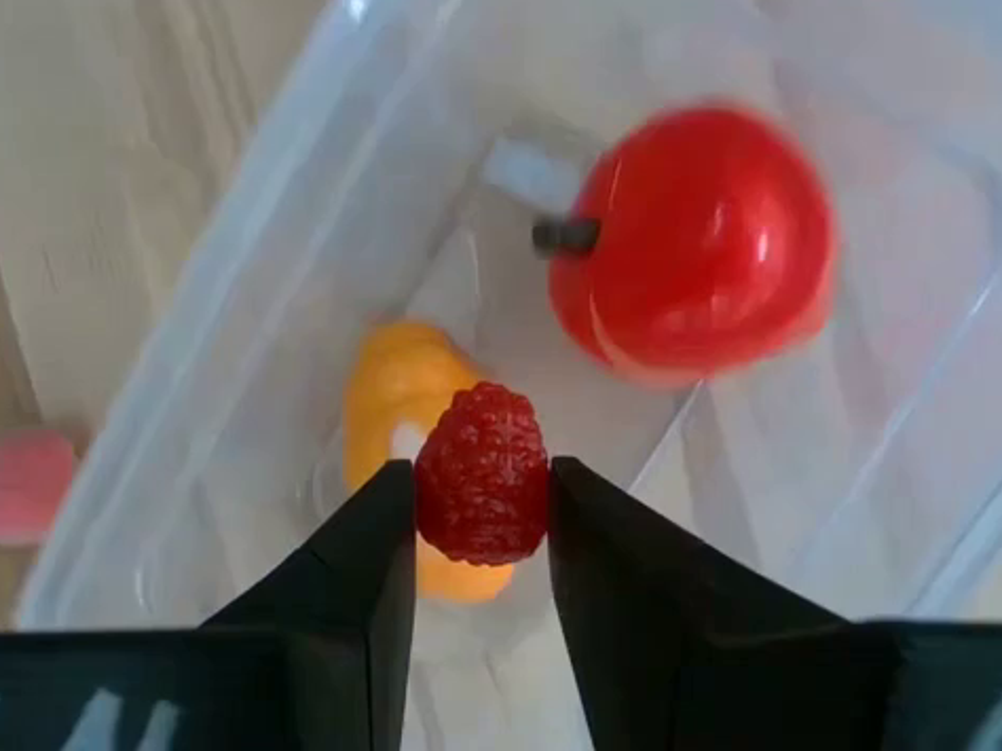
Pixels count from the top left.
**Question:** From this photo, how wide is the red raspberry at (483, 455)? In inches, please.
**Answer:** That'd be about 0.8 inches.

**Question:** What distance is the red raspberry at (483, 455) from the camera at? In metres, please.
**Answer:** 0.101 metres.

